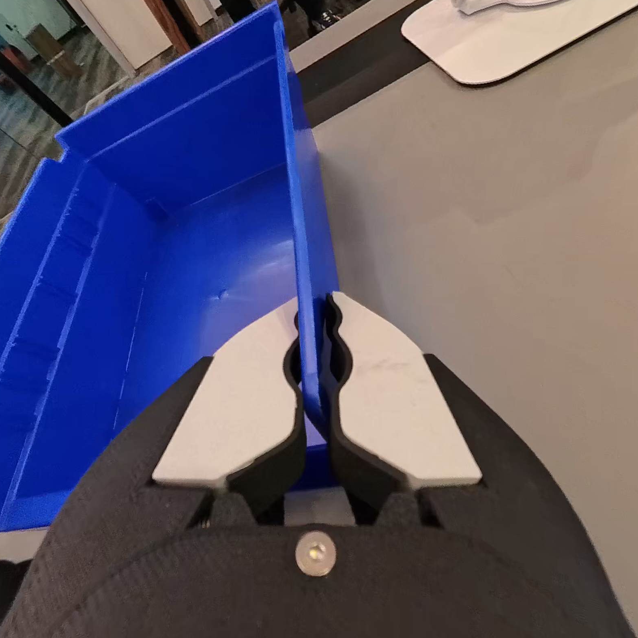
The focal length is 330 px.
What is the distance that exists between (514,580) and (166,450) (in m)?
0.06

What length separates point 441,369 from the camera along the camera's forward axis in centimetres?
8.8

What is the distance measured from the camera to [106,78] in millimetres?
3508

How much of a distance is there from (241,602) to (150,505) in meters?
0.03

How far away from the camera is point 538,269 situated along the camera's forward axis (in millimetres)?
180

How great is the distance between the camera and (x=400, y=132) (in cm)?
27.4

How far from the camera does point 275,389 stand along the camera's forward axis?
82mm

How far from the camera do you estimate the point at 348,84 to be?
33.6 centimetres

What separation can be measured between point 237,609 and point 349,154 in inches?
12.02

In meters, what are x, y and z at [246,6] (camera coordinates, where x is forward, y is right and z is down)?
(1.934, -0.419, -1.803)

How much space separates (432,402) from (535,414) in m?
0.10

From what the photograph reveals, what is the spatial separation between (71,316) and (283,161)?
218 millimetres

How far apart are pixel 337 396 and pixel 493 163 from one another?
221mm

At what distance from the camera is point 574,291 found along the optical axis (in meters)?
0.17

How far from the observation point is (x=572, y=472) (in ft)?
0.44

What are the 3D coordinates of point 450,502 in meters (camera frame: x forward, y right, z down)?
(0.059, 0.024, 0.033)

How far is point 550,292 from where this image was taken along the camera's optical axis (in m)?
0.17

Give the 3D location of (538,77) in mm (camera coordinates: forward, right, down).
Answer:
(243, 160, -176)
